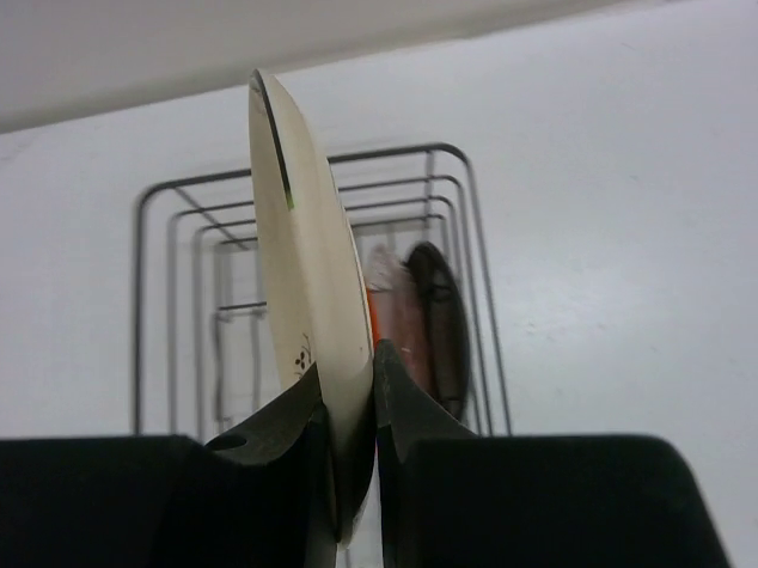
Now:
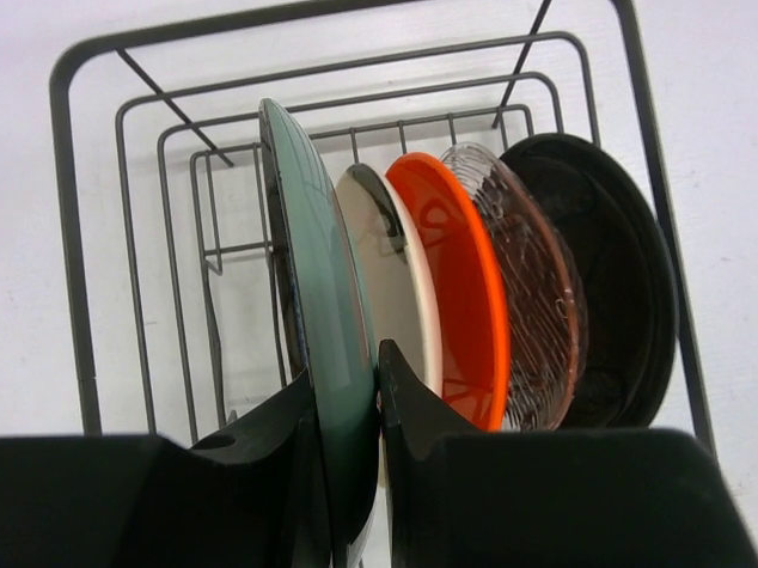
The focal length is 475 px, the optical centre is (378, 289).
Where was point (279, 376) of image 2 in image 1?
[262, 397]
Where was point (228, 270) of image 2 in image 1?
[234, 322]
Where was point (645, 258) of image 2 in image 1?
[455, 316]
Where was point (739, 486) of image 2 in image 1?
hidden
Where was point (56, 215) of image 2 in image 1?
[123, 280]
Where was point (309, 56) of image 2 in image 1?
hidden
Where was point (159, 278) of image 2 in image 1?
[187, 325]
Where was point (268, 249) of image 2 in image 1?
[262, 308]
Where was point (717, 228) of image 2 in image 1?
[579, 303]
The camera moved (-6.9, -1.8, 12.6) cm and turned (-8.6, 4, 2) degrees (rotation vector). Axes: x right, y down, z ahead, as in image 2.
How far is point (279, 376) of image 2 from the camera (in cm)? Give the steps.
Match in image 1: (262, 397)
Lens distortion: small
Without the rotation = (262, 397) rotated by (8.6, -4, -2) degrees = (232, 330)
Shift in x = 232 - 279 = -47 px
Pixels from centre = 232 - 378 = -146 px
Depth = (focal length · move right - pixels from centre · move ahead) / shift = (475 · (-6.9) - (-146) · 12.6) / (-47) = (-3277.5 - (-1839.6)) / (-47) = -1437.9 / (-47) = 30.6 cm
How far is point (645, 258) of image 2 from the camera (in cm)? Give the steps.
Match in image 1: (455, 316)
Lens distortion: small
Without the rotation = (455, 316) rotated by (8.6, -4, -2) degrees = (421, 242)
Shift in x = 421 - 645 = -224 px
Pixels from centre = 421 - 378 = 43 px
Depth = (focal length · move right - pixels from centre · move ahead) / shift = (475 · (-6.9) - 43 · 12.6) / (-224) = (-3277.5 - 541.8) / (-224) = -3819.3 / (-224) = 17.1 cm
